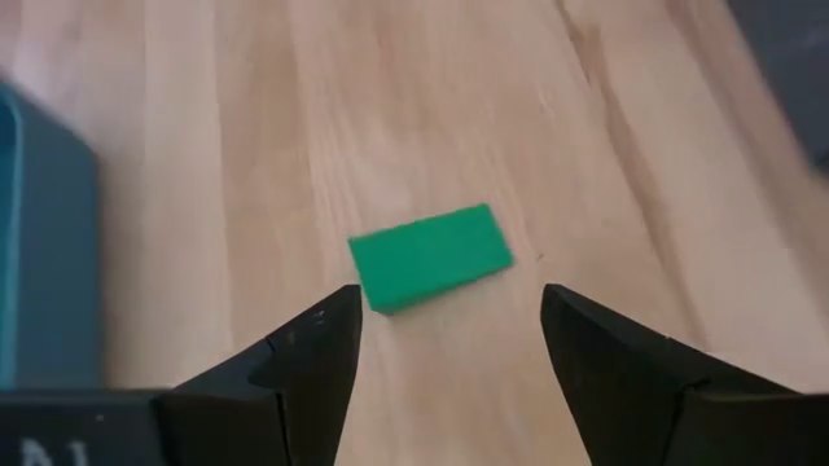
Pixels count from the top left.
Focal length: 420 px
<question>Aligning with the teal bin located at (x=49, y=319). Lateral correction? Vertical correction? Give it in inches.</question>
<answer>6.2 inches to the left; 1.3 inches down.</answer>
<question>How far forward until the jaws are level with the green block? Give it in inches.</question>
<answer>2.3 inches.</answer>
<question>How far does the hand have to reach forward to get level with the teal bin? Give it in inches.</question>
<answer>1.9 inches.</answer>
